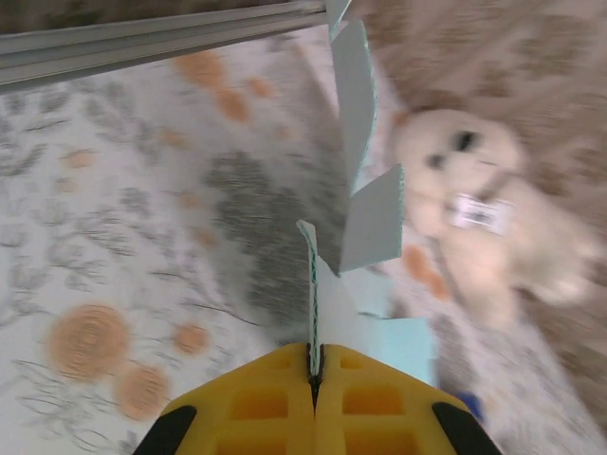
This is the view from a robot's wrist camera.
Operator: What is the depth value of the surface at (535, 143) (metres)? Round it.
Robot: 0.44
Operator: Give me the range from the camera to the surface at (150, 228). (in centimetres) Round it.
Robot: 24
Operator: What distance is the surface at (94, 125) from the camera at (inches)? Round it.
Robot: 9
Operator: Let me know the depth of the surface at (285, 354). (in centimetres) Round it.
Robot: 8
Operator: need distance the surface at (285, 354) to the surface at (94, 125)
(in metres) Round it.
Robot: 0.22
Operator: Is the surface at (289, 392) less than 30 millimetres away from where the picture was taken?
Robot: No
